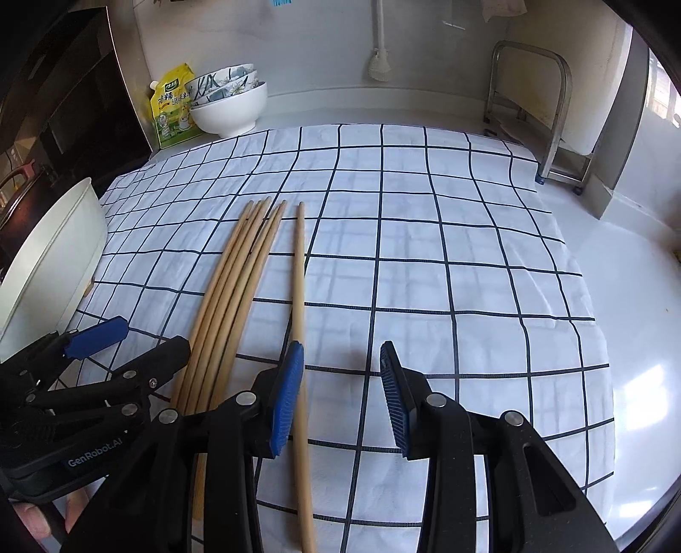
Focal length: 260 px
Give the depth of the spot at pixel column 336, row 79 relative to the camera. Tell me briefly.
About 34.7 centimetres from the camera.
Could you estimate how far the spot at pixel column 266, row 455 is from the camera? Tell me briefly.
Depth: 6.4 centimetres.
the depth at the spot at pixel column 392, row 93? Tell me briefly.
34.8 centimetres.
Quick one: the spot at pixel column 303, row 280 nearer the lens than the spot at pixel column 359, row 374? Write 1 for yes and 0 for no.
0
Is the camera more than 8.3 centimetres away from the spot at pixel column 133, row 287? Write 1 for yes and 0 for no.
1
Determine whether the spot at pixel column 513, row 257 is positioned at a distance of less than 10 centimetres from the camera. Write 1 for yes and 0 for no.
0
